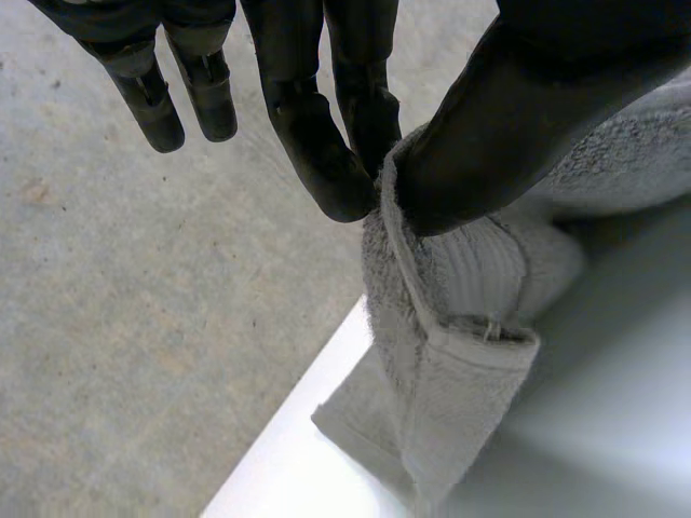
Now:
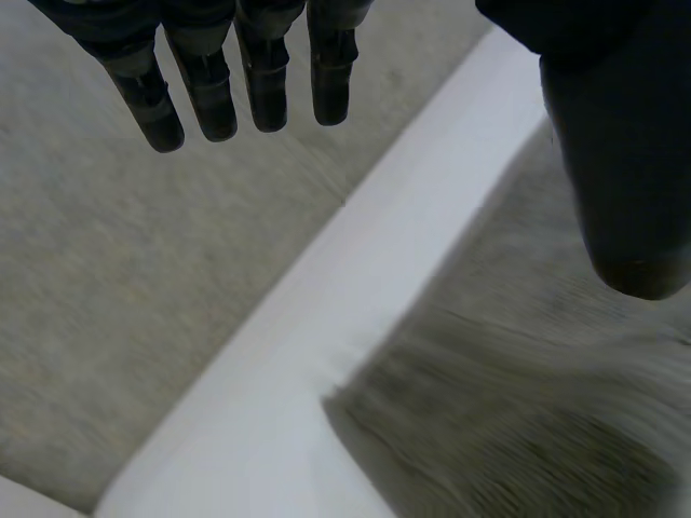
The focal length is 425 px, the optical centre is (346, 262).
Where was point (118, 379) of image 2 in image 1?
[160, 458]
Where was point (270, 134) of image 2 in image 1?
[310, 198]
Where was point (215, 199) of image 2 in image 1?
[258, 264]
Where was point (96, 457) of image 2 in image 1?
out of view
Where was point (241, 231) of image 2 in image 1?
[285, 295]
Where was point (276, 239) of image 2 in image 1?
[320, 301]
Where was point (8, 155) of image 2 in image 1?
[64, 231]
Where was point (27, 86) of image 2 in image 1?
[86, 167]
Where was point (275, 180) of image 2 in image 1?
[317, 243]
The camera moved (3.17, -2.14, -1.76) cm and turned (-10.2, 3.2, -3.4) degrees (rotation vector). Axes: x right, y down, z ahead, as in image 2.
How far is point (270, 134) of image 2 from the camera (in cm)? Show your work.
Match in image 1: (310, 198)
Lens distortion: small
Corrected for the turn = (310, 198) rotated by (10.2, -3.2, 3.4) degrees = (290, 114)
Disparity in x = 290 - 270 = 20 px
Pixels from centre = 290 - 346 = -56 px
Depth = (focal length * move right - pixels from centre * move ahead) / disparity = (425 * 3.17 - (-56) * (-1.76)) / 20 = (1347.25 - 98.56) / 20 = 1248.69 / 20 = 62.4 cm
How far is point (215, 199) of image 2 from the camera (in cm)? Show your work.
Match in image 1: (258, 264)
Lens distortion: small
Corrected for the turn = (258, 264) rotated by (10.2, -3.2, 3.4) degrees = (234, 181)
Disparity in x = 234 - 215 = 19 px
Pixels from centre = 234 - 346 = -112 px
Depth = (focal length * move right - pixels from centre * move ahead) / disparity = (425 * 3.17 - (-112) * (-1.76)) / 19 = (1347.25 - 197.12) / 19 = 1150.13 / 19 = 60.5 cm
